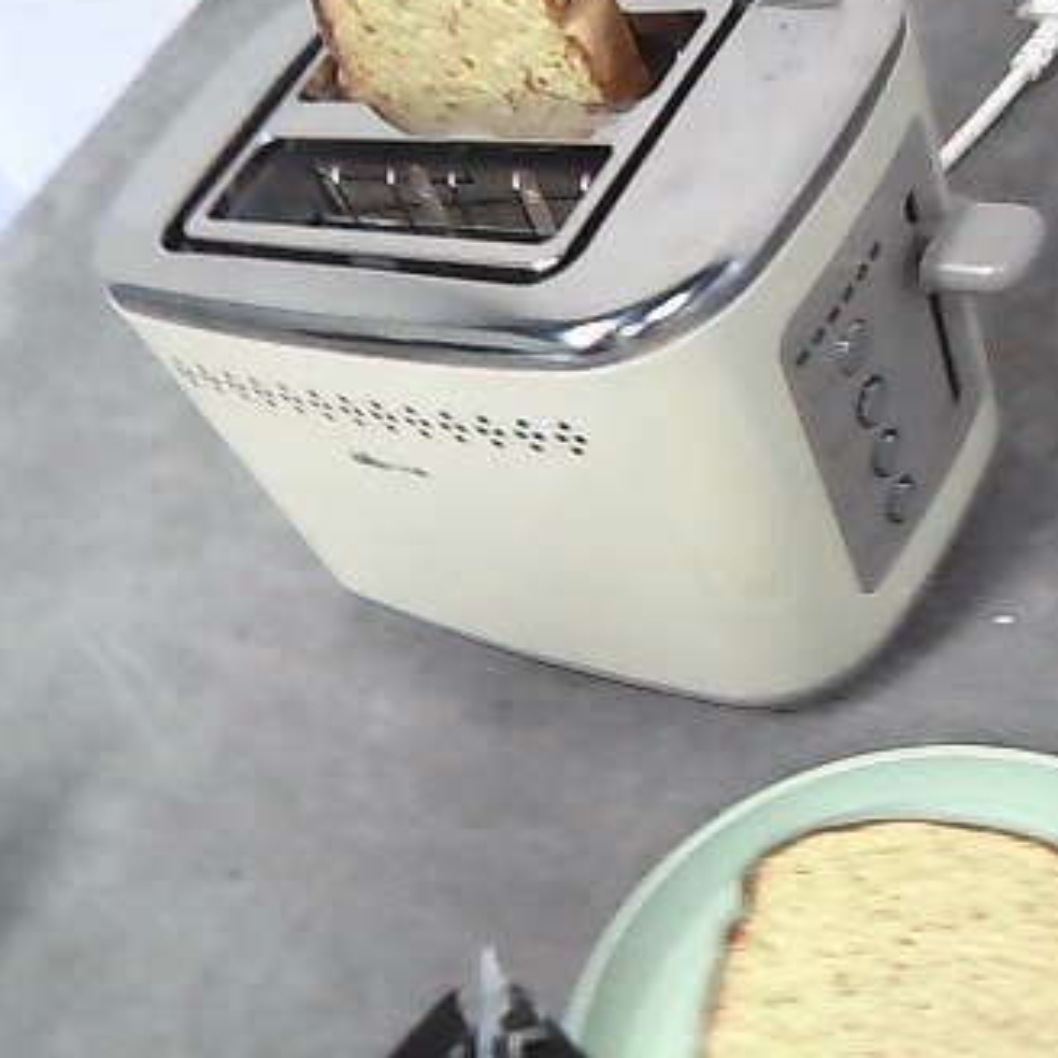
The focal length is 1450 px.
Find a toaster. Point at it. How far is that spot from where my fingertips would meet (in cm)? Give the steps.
Where the fingertips would meet: at (485, 1027), depth ≈ 13.4 cm
Toaster: at (614, 395), depth ≈ 36.8 cm
Forward = object depth - fingertip depth = 36.8 - 13.4 = 23.4 cm
Right of the fingertips ≈ 3.2 cm
Down from the fingertips ≈ -11.5 cm
Distance = sqrt(forward^2 + right^2 + down^2) = sqrt(23.4^2 + 3.2^2 + (-11.5)^2) = 26.3 cm
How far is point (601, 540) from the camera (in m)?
0.427
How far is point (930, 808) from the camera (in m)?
0.431
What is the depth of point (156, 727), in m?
0.611
